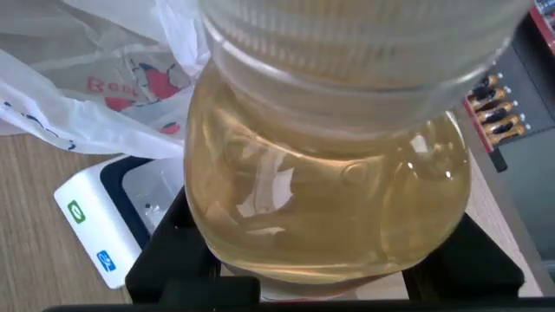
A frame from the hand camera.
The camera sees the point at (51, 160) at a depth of 231 millimetres.
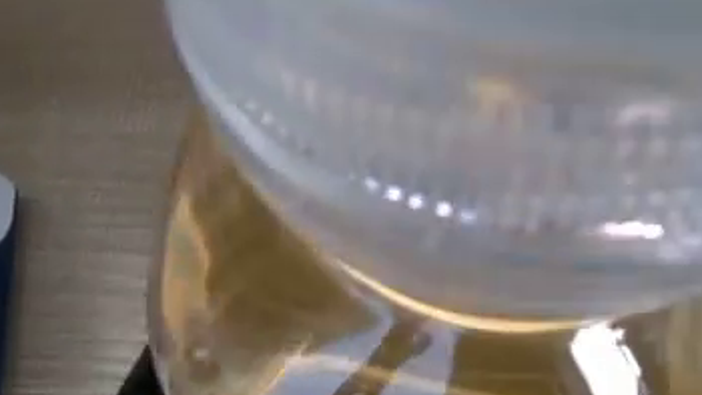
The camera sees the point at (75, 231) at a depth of 208 millimetres.
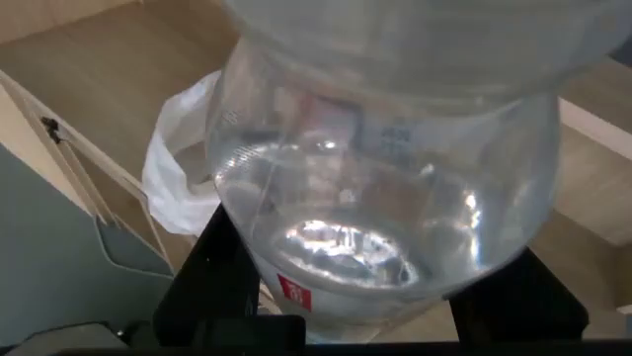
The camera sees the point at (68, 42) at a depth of 652 millimetres.
